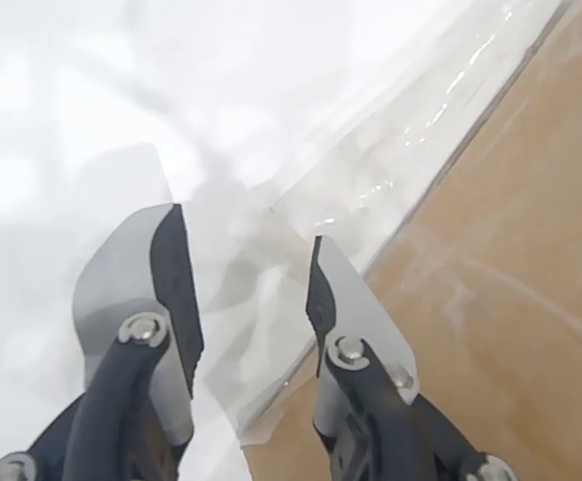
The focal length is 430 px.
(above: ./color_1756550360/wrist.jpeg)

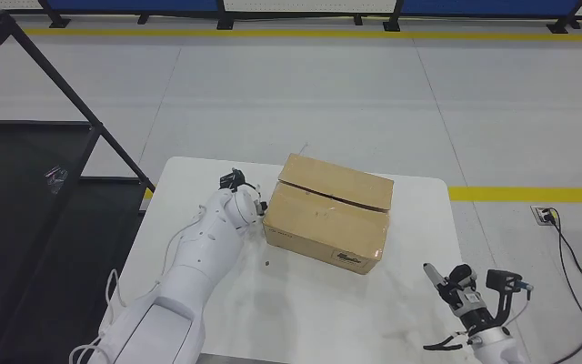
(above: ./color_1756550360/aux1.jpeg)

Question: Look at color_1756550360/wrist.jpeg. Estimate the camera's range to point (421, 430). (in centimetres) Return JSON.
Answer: {"estimate_cm": 7.7}

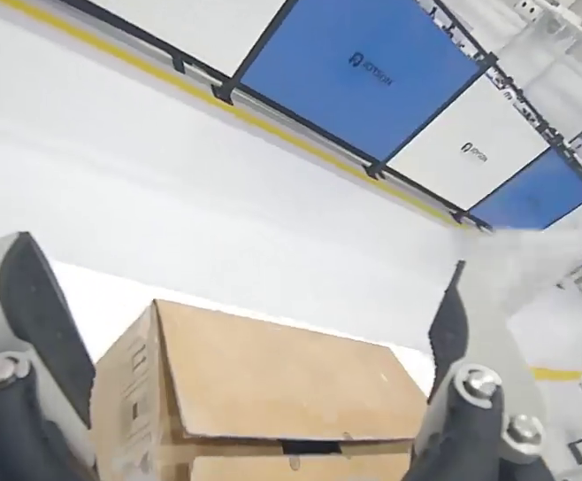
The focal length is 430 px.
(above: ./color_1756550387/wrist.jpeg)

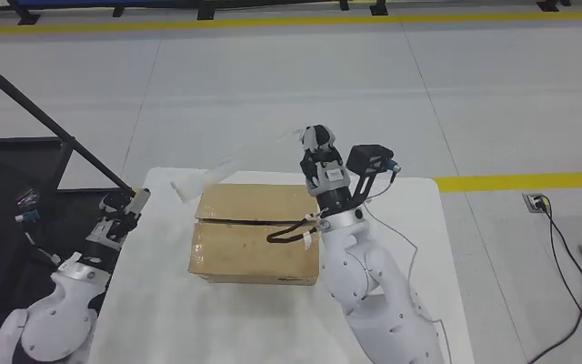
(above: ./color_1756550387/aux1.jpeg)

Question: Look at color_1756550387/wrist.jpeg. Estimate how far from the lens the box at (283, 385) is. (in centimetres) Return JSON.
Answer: {"estimate_cm": 33.6}

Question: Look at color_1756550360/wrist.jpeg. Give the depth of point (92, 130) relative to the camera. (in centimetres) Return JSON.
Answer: {"estimate_cm": 12.9}

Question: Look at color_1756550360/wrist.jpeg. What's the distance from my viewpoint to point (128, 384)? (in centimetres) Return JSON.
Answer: {"estimate_cm": 7.3}

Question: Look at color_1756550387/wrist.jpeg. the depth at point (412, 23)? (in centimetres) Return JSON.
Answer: {"estimate_cm": 247.7}

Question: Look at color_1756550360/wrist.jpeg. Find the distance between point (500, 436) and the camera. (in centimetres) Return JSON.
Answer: {"estimate_cm": 11.2}

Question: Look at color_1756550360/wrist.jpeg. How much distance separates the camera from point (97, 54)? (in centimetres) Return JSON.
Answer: {"estimate_cm": 12.2}

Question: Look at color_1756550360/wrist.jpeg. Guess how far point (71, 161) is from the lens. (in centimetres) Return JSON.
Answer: {"estimate_cm": 13.0}

